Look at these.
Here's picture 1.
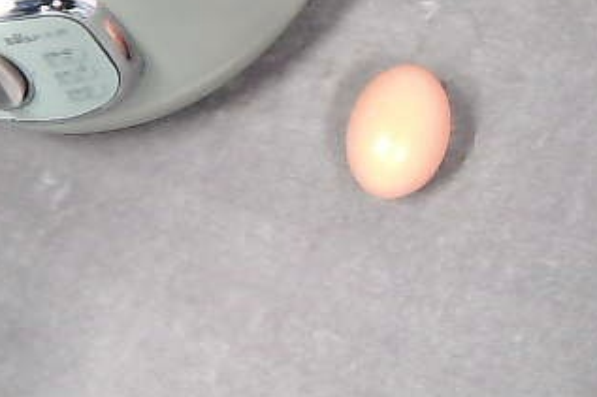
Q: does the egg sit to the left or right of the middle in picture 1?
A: right
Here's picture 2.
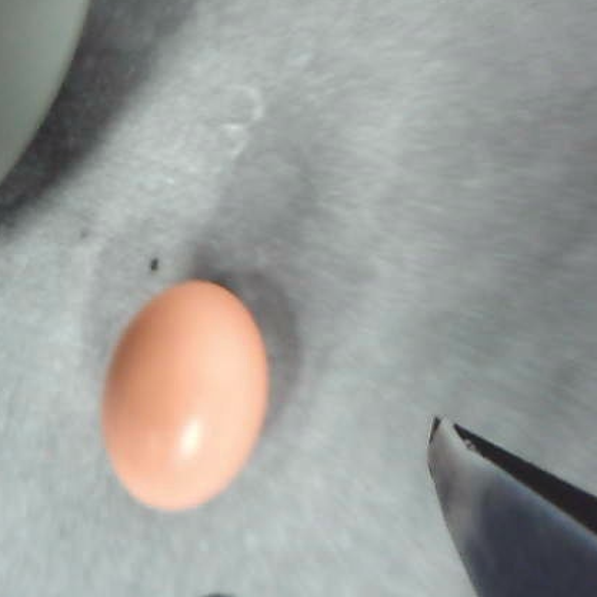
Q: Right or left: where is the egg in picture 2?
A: left
